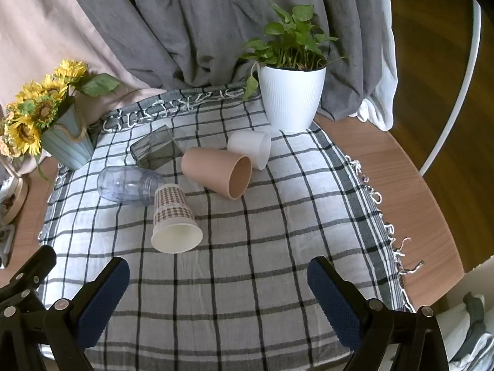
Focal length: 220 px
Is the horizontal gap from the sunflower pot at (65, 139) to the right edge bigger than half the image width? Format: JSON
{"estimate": "yes"}

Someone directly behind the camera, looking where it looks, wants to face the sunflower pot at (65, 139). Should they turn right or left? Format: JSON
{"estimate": "left"}

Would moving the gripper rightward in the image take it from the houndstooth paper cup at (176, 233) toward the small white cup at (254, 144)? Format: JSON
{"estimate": "yes"}

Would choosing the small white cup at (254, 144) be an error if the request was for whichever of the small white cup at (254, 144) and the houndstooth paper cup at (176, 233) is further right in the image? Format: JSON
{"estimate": "no"}

